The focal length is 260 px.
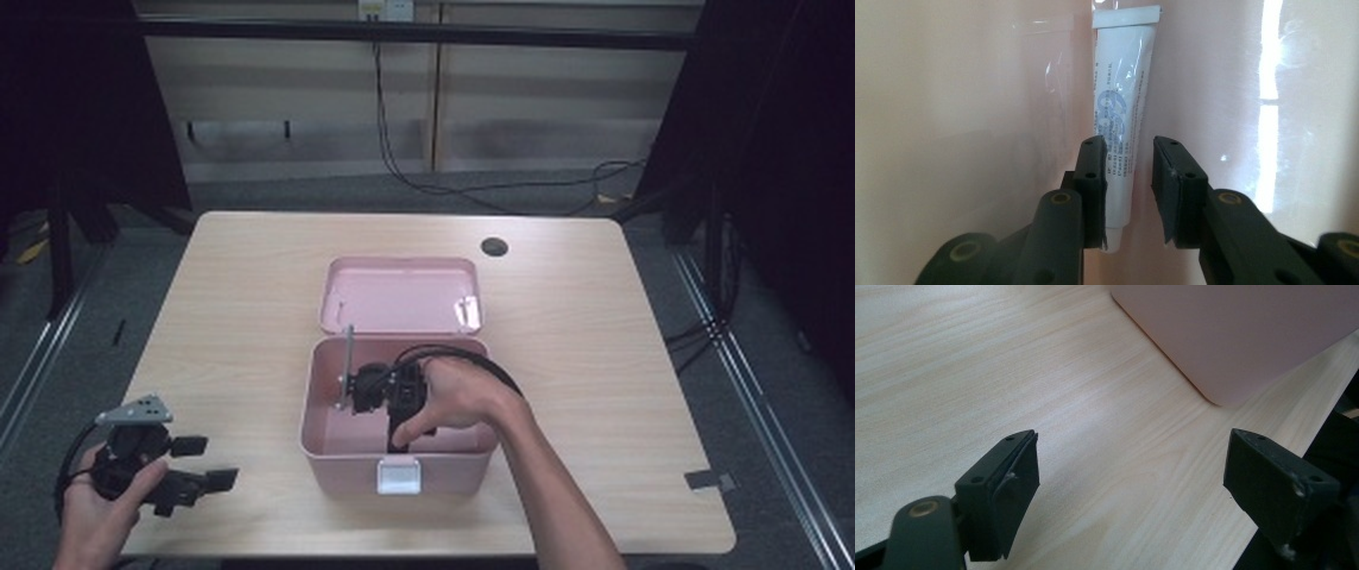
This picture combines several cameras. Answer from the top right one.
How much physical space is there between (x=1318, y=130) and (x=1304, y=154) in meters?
0.012

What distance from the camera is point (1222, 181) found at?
13.7cm

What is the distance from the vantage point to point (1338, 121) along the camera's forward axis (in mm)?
115

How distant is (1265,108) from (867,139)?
31.5 cm

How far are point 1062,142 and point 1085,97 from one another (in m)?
0.034

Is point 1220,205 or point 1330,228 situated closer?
point 1220,205

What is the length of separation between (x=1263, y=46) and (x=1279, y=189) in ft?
0.230

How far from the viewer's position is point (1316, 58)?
0.113 meters

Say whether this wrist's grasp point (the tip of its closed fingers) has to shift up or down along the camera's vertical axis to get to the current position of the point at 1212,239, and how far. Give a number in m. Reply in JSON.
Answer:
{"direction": "down", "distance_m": 0.018}

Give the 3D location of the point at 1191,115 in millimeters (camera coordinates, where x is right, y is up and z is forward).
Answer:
(45, 14, 135)

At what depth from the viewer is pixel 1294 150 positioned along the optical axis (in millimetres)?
123

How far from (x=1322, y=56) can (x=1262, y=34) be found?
0.087ft

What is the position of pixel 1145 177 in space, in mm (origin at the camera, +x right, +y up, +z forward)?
(23, -21, 151)

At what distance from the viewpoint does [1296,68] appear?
0.116m

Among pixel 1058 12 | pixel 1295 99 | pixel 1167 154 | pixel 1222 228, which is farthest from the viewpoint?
pixel 1058 12

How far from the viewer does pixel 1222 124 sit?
131mm

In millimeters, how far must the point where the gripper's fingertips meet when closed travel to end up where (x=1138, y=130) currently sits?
19

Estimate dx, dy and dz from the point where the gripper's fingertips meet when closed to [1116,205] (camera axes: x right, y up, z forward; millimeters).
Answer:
(-4, -24, 10)

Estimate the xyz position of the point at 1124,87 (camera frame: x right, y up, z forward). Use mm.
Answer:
(8, 26, 124)

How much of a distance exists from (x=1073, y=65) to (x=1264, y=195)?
126 millimetres

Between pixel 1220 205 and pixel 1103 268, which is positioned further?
pixel 1103 268

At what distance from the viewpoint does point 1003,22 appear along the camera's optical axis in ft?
0.529

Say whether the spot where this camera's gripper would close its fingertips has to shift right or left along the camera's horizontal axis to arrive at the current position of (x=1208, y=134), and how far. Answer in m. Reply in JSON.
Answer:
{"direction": "right", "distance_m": 0.044}

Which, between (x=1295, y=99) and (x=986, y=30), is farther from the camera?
(x=986, y=30)

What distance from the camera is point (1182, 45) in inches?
5.11

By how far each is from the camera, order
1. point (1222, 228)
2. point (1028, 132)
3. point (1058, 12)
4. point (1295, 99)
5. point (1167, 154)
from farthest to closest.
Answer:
point (1028, 132) → point (1058, 12) → point (1295, 99) → point (1167, 154) → point (1222, 228)

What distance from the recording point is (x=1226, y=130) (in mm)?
131
